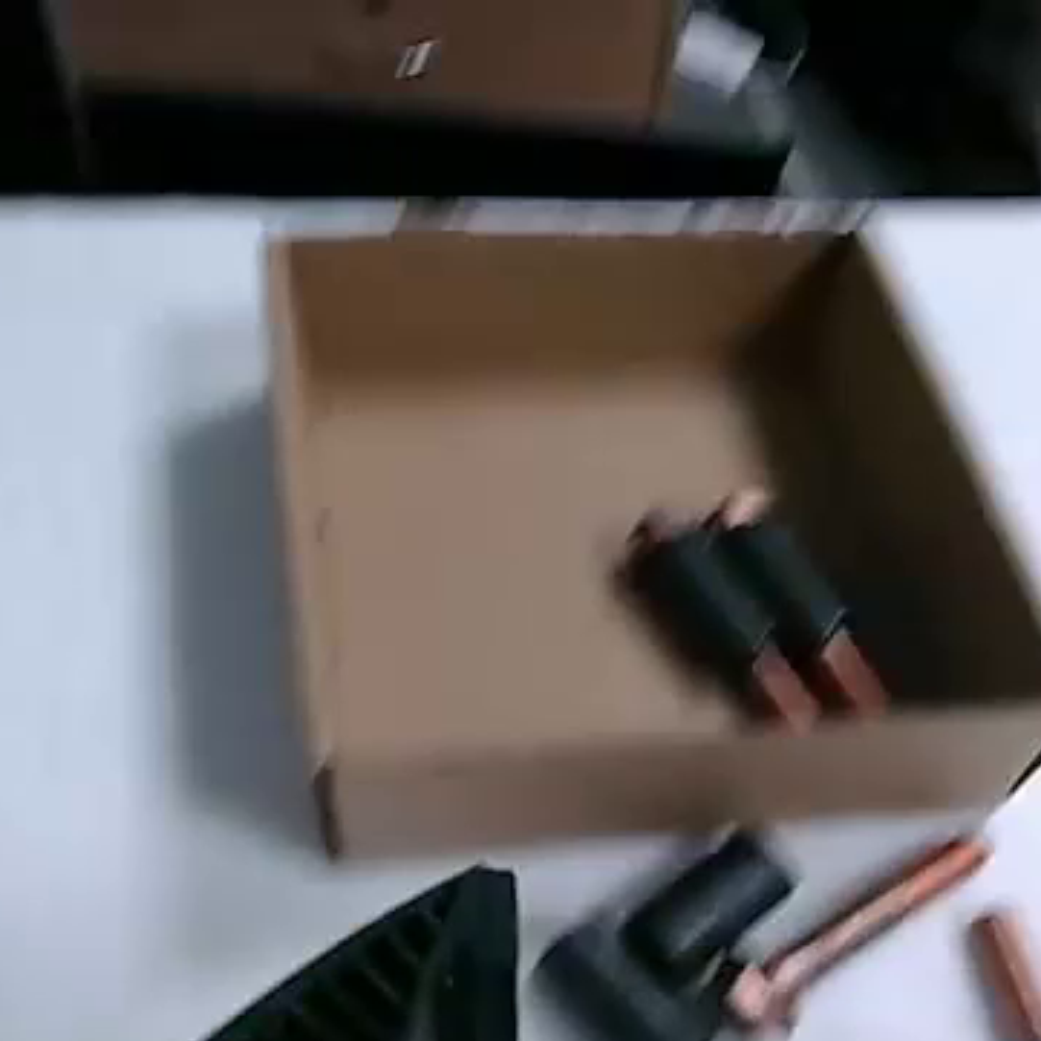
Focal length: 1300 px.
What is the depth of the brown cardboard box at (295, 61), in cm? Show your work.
Actual span: about 50.8 cm
Edge pixels: (70, 61), (667, 61)
Span in the image = 667 - 70 = 597 px
Depth = focal length * actual span / span in the image = 1300 * 50.8 / 597 = 110.6 cm
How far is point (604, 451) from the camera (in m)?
0.365
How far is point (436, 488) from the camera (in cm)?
35.2
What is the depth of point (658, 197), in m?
1.040
